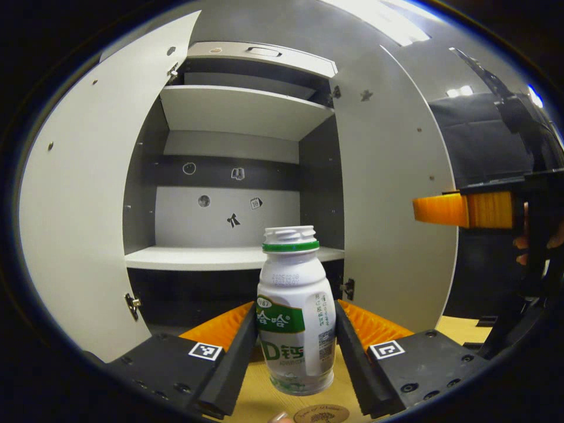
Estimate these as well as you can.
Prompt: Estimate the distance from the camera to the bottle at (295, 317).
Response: 3.7 in

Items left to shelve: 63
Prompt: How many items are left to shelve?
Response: There are 63 items left to shelve.

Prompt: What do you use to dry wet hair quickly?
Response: A hair dryer

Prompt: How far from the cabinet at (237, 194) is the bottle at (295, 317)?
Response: 21.6 in

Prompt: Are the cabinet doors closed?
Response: No, the cabinet doors are open.

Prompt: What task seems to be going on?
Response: Putting a bottle in a cabinet

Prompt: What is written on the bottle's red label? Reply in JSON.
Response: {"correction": "The bottle's label is green and white, not red."}

